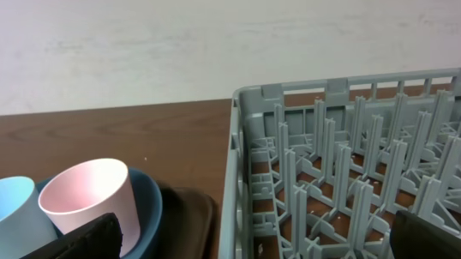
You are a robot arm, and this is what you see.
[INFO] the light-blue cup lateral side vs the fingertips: Left.
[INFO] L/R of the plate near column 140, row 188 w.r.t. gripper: Left.
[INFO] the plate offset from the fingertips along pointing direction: 19.2 cm.
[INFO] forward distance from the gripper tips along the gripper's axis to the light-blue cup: 10.4 cm.
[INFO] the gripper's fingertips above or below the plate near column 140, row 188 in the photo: Below.
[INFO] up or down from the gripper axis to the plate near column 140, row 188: Down.
